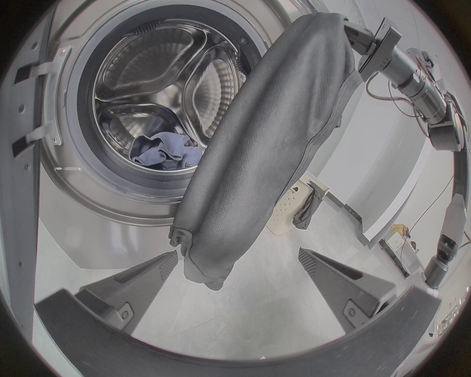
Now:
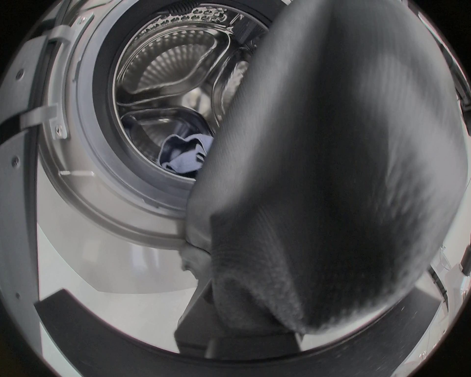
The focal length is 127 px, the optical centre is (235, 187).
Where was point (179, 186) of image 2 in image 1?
[145, 176]
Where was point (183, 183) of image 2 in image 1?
[148, 174]
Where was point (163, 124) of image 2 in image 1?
[138, 117]
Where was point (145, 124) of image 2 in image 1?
[122, 117]
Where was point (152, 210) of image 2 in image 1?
[125, 195]
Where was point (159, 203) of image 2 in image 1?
[129, 190]
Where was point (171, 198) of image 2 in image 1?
[137, 186]
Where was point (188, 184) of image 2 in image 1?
[152, 175]
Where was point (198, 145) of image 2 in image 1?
[161, 143]
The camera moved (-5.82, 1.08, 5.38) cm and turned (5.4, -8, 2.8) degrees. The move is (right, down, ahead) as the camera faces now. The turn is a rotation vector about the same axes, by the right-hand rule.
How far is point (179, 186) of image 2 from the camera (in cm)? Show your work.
In image 1: (145, 176)
Lens distortion: too large to triangulate
Depth by eye ≈ 19.1 cm
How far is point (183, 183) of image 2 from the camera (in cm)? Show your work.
In image 1: (148, 174)
Lens distortion: too large to triangulate
Depth by eye ≈ 19.7 cm
